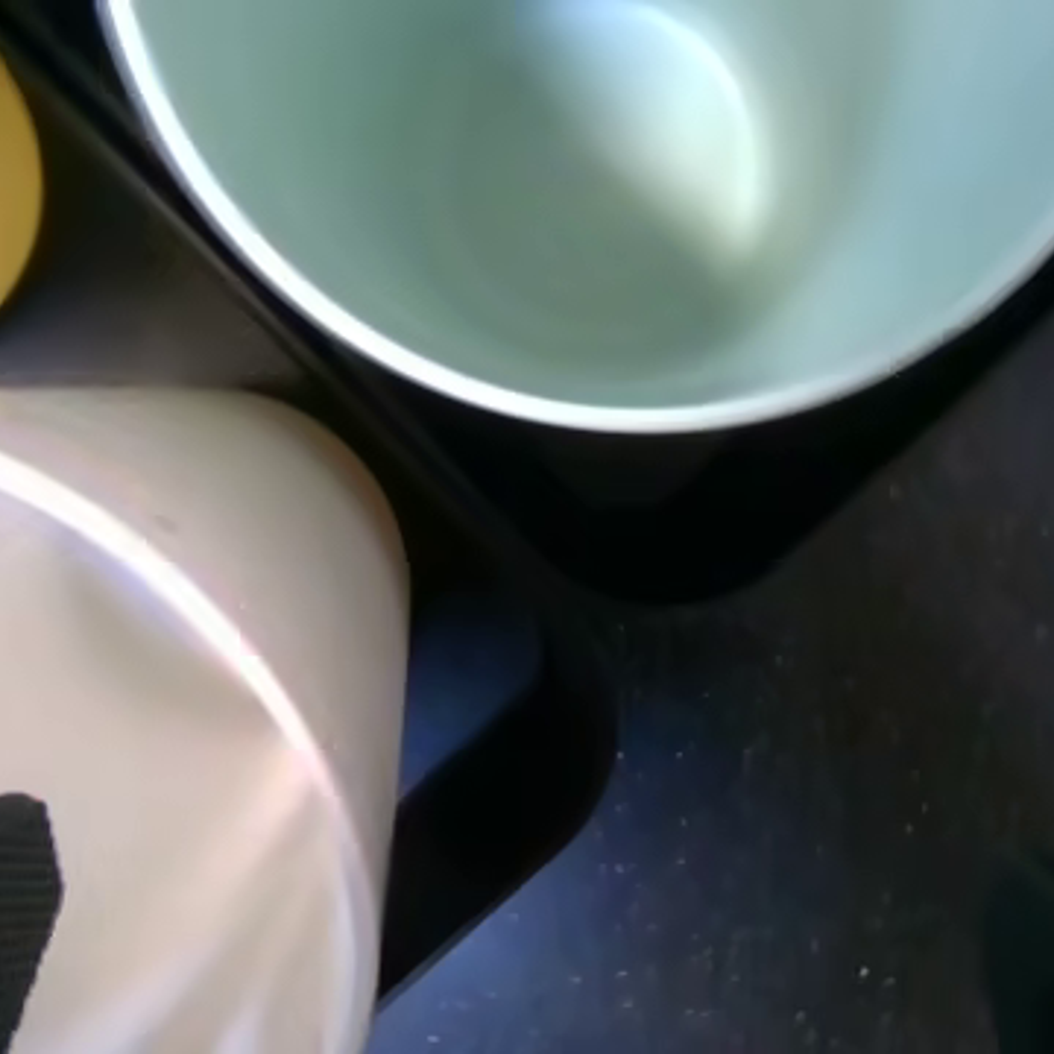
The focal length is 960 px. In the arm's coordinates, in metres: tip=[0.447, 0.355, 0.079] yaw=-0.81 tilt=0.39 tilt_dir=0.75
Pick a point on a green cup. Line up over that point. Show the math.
Green cup: at (642, 215)
Going straight down, the gripper lands at: (520, 692)
Offset right in the picture ≈ 0.016 m
Offset up in the picture ≈ 0.073 m
Picture right, in the arm's axes = (cos(yaw), sin(yaw)) = (cos(-0.81), sin(-0.81)) = (0.689, -0.724)
Picture up, in the arm's axes = (-sin(yaw), cos(yaw)) = (0.724, 0.689)
Move = offset right * picture right + offset up * picture up = 0.016 * (0.689, -0.724) + 0.073 * (0.724, 0.689) = (0.064, 0.039) m
Goal = tip + move = (0.447, 0.355) + (0.064, 0.039) = (0.511, 0.394) m
Length of the move = sqrt(0.064^2 + 0.039^2) = 0.075 m
Lined up before moving (within 0.02 m)? 0.075 >= 0.02, so no
